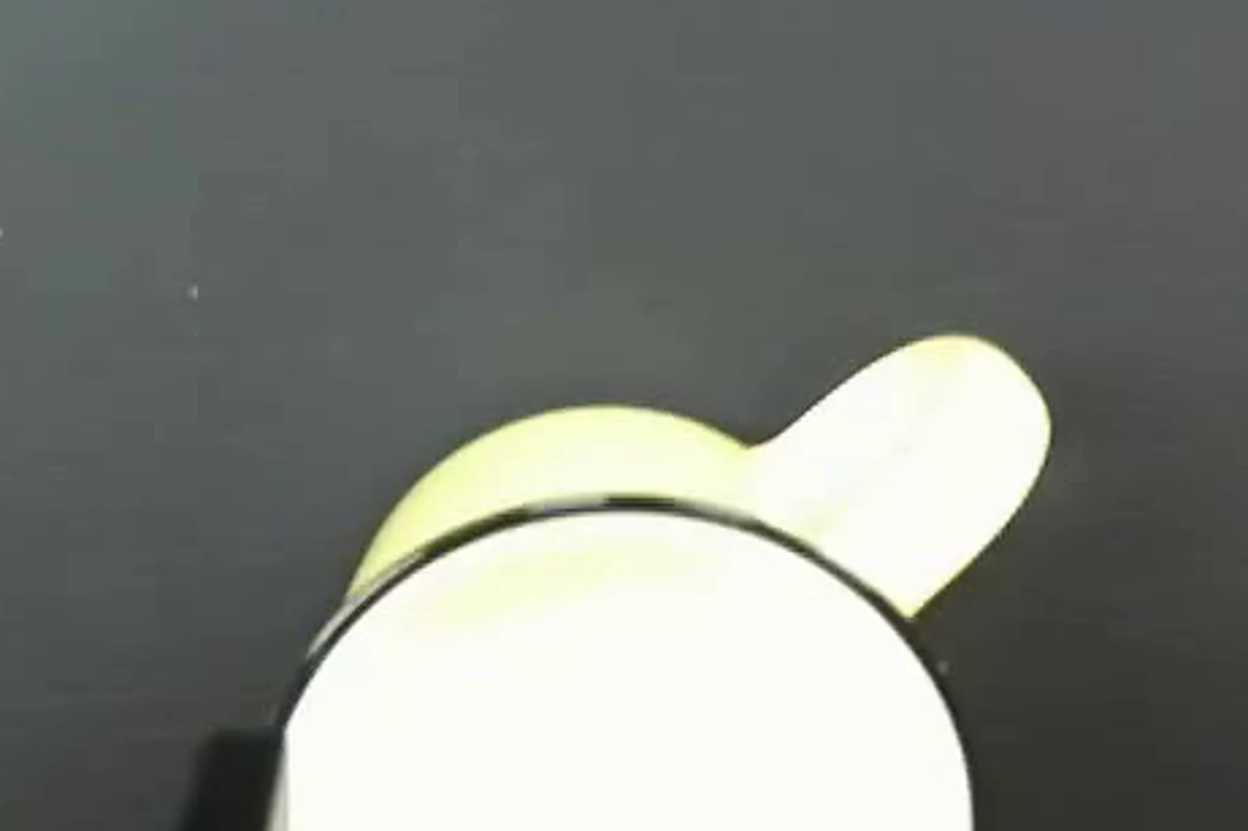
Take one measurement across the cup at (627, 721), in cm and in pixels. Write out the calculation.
True span: about 8.4 cm
Endpoints: (309, 665), (970, 782)
Span in the image = sqrt((970 - 309)^2 + (782 - 665)^2) = 671 px
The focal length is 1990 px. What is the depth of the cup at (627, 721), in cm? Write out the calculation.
Depth = focal length * true span / span in the image = 1990 * 8.4 / 671 = 24.9 cm
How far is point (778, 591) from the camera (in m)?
0.243
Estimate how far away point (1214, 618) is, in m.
0.336
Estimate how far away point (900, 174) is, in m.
0.316
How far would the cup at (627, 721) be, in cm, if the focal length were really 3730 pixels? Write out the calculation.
Depth = focal length * true span / span in the image = 3730 * 8.4 / 671 = 46.7 cm
